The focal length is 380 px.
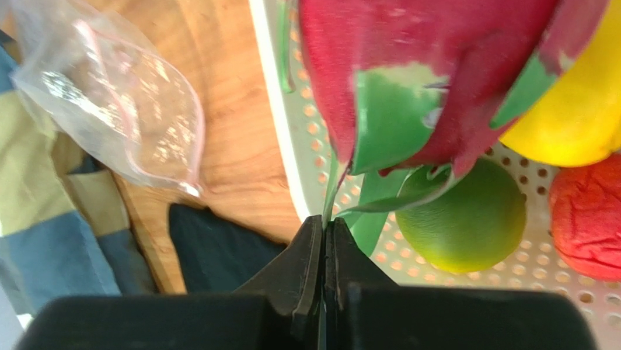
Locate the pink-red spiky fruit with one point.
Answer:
(418, 51)

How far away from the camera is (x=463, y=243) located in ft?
0.640

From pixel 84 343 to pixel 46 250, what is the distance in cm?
69.8

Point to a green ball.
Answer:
[471, 221]

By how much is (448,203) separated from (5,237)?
693mm

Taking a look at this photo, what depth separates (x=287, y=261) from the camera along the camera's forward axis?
98 millimetres

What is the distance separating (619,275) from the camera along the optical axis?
0.164 meters

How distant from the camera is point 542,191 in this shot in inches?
8.98

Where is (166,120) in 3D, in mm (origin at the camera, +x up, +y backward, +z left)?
(61, -429, 162)

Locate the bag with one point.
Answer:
[112, 95]

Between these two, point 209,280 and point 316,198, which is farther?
point 209,280

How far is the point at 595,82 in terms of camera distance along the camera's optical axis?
0.139 m

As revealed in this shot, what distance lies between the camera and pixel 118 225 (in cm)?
64.1

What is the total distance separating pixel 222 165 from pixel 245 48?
0.145 m

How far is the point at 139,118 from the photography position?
42.8cm

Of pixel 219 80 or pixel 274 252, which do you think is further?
pixel 274 252

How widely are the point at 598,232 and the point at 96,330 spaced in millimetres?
198

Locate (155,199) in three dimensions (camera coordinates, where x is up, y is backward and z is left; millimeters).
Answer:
(-37, -578, 235)

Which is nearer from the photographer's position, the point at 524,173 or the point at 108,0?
the point at 524,173

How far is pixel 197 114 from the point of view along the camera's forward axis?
423 mm
